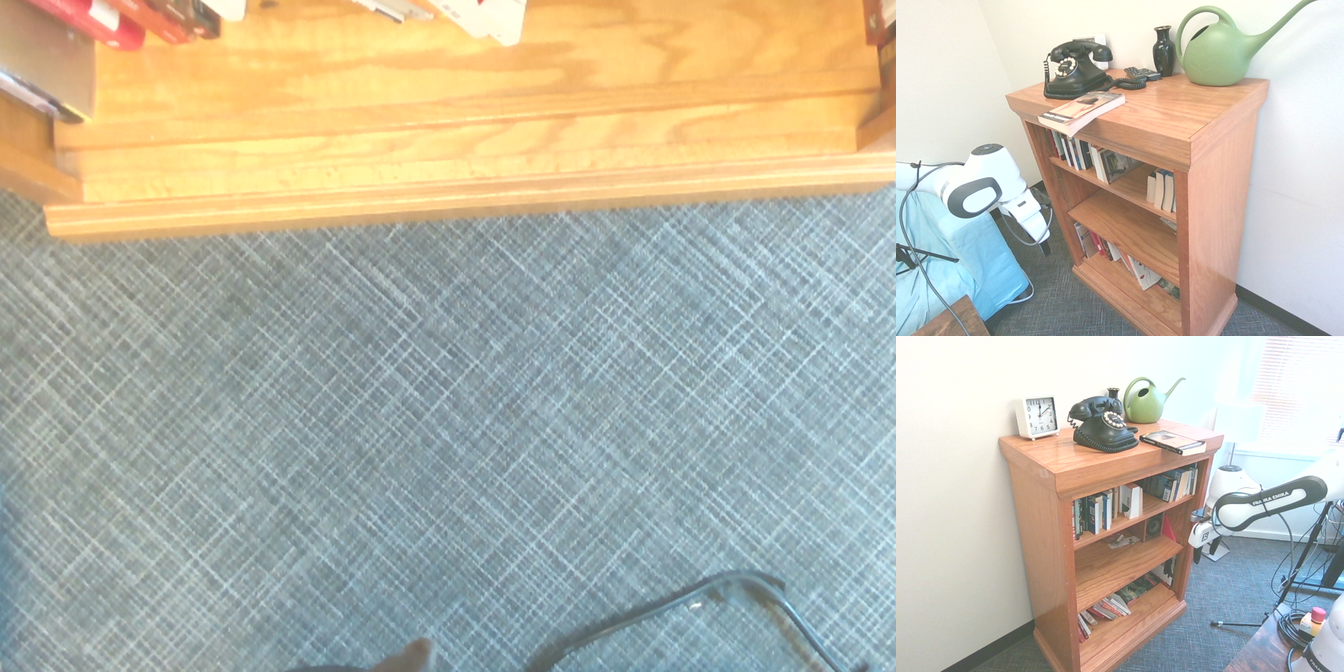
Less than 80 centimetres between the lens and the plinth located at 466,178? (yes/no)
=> Yes
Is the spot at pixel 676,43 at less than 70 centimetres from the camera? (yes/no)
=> Yes
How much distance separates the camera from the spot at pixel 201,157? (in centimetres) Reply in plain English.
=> Its depth is about 34.4 centimetres.
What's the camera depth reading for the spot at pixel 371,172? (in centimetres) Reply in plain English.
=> It's 34.2 centimetres away.
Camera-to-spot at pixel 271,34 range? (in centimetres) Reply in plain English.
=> Looks like 34.2 centimetres.
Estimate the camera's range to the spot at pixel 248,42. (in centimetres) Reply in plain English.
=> Somewhere near 34.2 centimetres.
